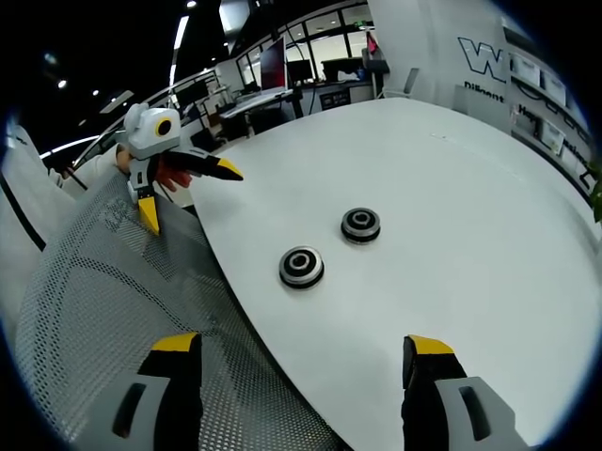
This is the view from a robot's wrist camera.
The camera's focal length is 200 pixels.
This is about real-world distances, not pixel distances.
What's the spatial distance between point (x=266, y=259) and point (x=213, y=373)? Answer in a sentence.
Answer: The actual distance between point (x=266, y=259) and point (x=213, y=373) is close to 5.3 inches.
What's the camera's distance to point (x=355, y=214)? Tell me briefly.
Answer: Point (x=355, y=214) has a depth from the camera of 8.3 inches.
Looking at this photo, what's the depth of point (x=213, y=373)? Tell me briefly.
Answer: The distance between the lens and point (x=213, y=373) is 4.8 inches.
Tell me the distance from the viewpoint to point (x=258, y=100). Tell me briefly.
Answer: Measured from the camera, point (x=258, y=100) is 23.5 inches away.
Let me check the distance from point (x=283, y=251) to point (x=355, y=214). Tell me briefly.
Answer: The Euclidean distance from point (x=283, y=251) to point (x=355, y=214) measures 3.5 inches.
what depth is point (x=341, y=77) at
Answer in a sentence.
Answer: As far as I can tell, point (x=341, y=77) is 71.1 inches from the camera.
Please identify which of point (x=408, y=137) and point (x=283, y=251) is nearest the camera. Answer in a sentence.
Answer: Comparing point (x=408, y=137) and point (x=283, y=251), the smaller distance from the camera belongs to point (x=283, y=251).
